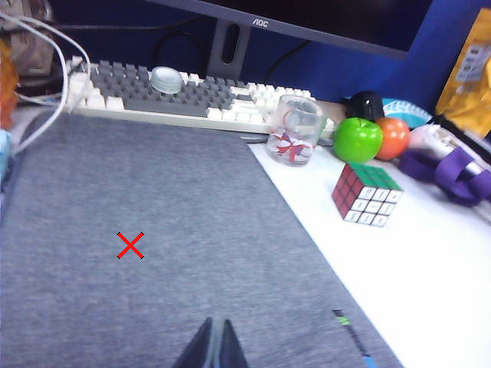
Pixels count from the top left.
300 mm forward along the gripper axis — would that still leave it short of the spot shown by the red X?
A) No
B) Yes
A)

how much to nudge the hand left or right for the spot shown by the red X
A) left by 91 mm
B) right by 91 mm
A)

